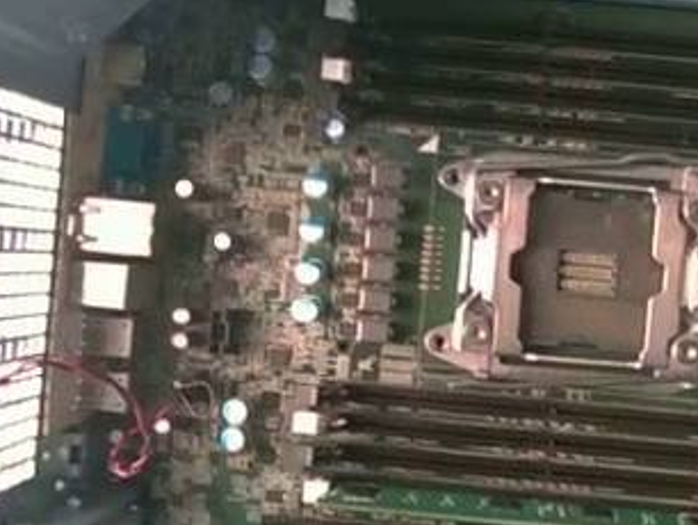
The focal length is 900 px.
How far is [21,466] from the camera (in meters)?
0.283

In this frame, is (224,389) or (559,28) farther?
(224,389)

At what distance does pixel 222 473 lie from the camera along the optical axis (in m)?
0.320

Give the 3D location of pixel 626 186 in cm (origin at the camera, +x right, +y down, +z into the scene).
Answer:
(9.2, -2.6, 29.1)

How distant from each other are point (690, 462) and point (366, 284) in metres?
0.125

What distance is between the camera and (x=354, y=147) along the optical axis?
1.023ft

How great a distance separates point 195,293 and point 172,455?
5.7cm

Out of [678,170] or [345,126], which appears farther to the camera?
[345,126]

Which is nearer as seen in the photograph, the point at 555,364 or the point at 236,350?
the point at 555,364

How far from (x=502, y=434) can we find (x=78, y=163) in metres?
0.163

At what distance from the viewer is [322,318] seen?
0.314 meters

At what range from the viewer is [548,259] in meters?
0.298

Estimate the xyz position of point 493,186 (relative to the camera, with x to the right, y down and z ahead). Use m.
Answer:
(0.049, -0.026, 0.298)

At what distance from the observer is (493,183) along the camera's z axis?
298 millimetres

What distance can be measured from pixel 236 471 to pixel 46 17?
0.160 metres

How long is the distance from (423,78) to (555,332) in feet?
0.318

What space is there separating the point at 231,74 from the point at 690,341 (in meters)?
0.181

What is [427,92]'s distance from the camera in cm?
30.6

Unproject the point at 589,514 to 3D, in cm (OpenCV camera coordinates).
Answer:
(7.7, 8.1, 28.0)

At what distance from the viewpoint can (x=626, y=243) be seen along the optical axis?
29.3 cm

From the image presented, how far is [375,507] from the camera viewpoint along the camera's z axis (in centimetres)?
27.7
